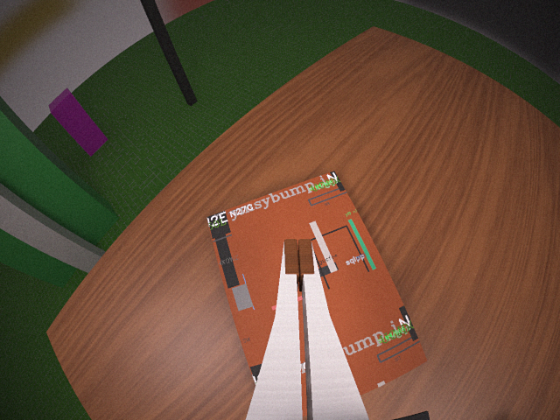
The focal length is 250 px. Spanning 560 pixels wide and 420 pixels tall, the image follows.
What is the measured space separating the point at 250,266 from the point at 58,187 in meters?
1.38

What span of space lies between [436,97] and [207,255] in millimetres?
463

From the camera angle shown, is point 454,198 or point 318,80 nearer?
point 454,198

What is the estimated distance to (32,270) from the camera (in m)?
1.01

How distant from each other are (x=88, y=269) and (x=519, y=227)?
5.842 feet

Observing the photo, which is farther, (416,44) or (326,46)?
(326,46)

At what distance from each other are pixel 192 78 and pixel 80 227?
5.546ft

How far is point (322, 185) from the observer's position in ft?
0.97

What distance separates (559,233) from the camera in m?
0.23

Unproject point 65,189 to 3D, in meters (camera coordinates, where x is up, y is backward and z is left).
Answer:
(0.112, -1.040, 1.170)

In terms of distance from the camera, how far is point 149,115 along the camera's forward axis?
1951 mm

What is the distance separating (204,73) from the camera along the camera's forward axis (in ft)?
7.03

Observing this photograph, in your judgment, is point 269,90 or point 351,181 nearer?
point 351,181

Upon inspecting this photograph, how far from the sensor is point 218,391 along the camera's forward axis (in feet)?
0.71

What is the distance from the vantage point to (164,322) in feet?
0.84

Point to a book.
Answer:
(343, 272)

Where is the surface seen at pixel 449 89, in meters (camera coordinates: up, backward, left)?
(0.237, -0.386, -0.334)

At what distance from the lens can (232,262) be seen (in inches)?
10.41
